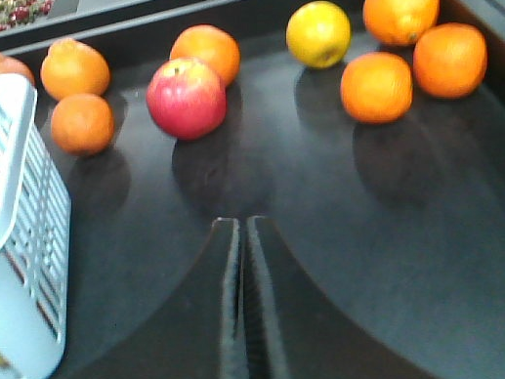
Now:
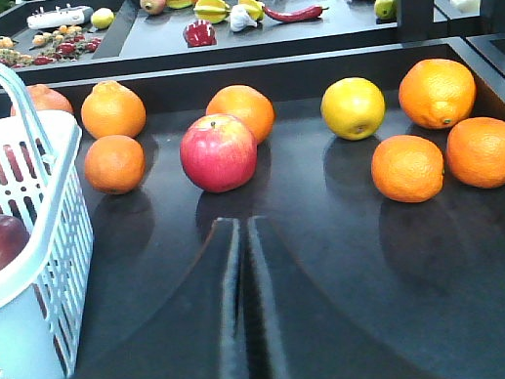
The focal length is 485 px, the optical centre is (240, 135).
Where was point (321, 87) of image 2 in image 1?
[284, 17]
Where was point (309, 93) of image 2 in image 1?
[273, 25]
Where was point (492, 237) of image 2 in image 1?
[464, 145]
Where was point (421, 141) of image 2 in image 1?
[388, 59]
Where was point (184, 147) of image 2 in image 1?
[150, 98]
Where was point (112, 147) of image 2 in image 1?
[76, 108]
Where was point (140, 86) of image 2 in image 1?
[99, 41]
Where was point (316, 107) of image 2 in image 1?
[282, 40]
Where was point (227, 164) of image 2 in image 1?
[196, 109]
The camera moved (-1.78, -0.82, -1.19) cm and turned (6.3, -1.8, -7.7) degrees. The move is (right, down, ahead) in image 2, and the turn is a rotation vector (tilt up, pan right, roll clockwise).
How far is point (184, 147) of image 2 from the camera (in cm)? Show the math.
In image 1: (150, 98)
Lens distortion: small
Without the rotation = (150, 98) rotated by (-6.3, 1.8, 7.7) degrees = (168, 141)
Parallax in x = 168 - 184 = -16 px
Pixels from centre = 168 - 240 = -72 px
Depth = (focal length × move right - pixels from centre × move ahead) / parallax = (485 × (-1.78) - (-72) × (-1.19)) / (-16) = (-863.3 - 85.68) / (-16) = -948.98 / (-16) = 59.3 cm
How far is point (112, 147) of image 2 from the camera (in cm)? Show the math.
In image 1: (76, 108)
Lens distortion: small
Without the rotation = (76, 108) rotated by (-6.3, 1.8, 7.7) degrees = (95, 141)
Parallax in x = 95 - 112 = -17 px
Pixels from centre = 95 - 240 = -145 px
Depth = (focal length × move right - pixels from centre × move ahead) / parallax = (485 × (-1.78) - (-145) × (-1.19)) / (-17) = (-863.3 - 172.55) / (-17) = -1035.85 / (-17) = 60.9 cm
